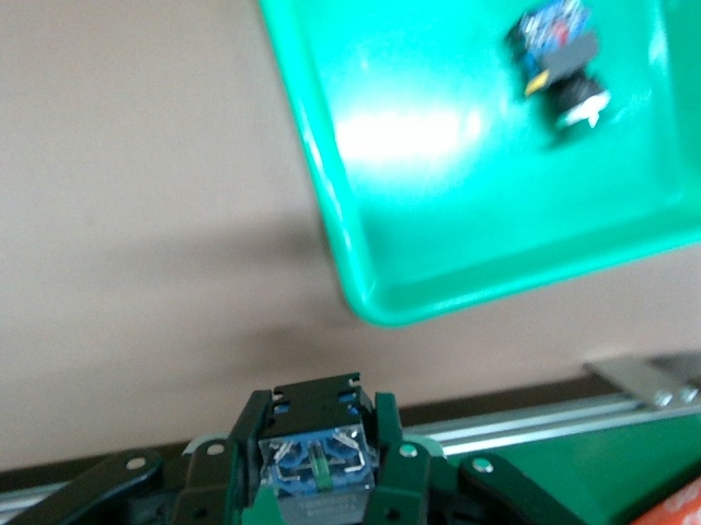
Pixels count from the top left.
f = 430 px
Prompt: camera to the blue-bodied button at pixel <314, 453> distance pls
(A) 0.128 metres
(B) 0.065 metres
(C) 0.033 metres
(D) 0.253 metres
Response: A

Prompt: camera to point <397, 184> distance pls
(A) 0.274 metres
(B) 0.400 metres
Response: A

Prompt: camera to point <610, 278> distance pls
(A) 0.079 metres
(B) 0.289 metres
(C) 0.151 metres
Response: B

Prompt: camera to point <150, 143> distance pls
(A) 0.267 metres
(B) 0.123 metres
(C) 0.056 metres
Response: A

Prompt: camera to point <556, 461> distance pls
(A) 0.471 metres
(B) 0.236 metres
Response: B

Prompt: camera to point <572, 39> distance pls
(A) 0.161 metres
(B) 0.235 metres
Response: B

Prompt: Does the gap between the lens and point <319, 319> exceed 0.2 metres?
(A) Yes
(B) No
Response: A

